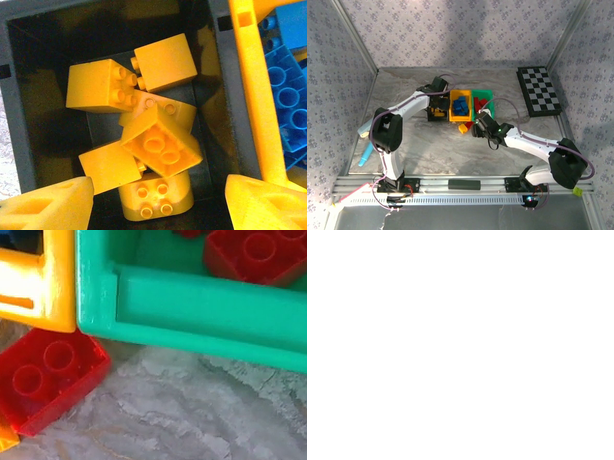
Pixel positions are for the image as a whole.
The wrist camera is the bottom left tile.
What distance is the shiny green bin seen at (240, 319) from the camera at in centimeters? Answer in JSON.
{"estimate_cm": 14.2}
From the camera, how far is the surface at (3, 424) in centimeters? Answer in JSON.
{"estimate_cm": 15.9}
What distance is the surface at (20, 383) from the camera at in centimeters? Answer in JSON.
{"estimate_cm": 16.2}
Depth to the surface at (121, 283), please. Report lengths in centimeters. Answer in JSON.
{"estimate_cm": 14.2}
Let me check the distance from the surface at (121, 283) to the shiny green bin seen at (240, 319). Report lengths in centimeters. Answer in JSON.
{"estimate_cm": 4.3}
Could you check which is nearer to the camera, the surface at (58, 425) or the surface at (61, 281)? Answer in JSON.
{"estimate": "surface at (61, 281)"}
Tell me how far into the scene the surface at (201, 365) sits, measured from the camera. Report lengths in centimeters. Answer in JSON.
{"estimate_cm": 18.2}
